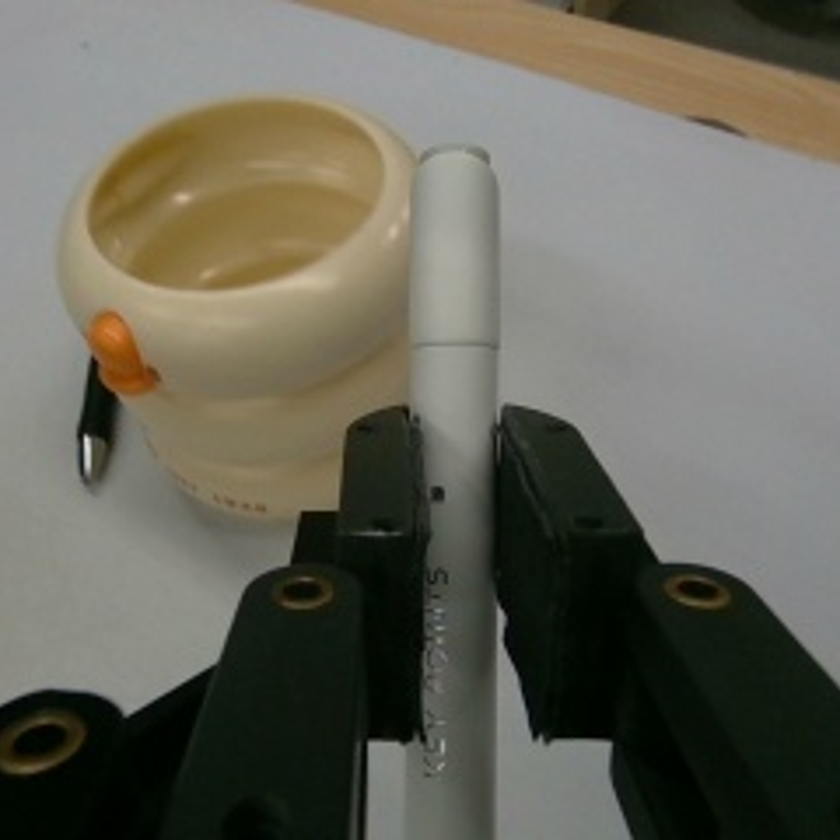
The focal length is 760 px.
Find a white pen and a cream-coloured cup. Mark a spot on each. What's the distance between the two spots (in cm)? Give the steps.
White pen: pixel (456, 201), depth ≈ 9.9 cm
Cream-coloured cup: pixel (236, 225), depth ≈ 25.1 cm
Difference across the image ≈ 6.9 cm
Depth difference = 25.1 − 9.9 = 15.2 cm
Straight-line distance = √(difference across the image² + depth difference²) = √(6.9² + 15.2²) = 16.7 cm
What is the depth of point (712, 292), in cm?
29.4
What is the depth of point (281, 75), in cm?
40.3
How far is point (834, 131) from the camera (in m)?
0.38
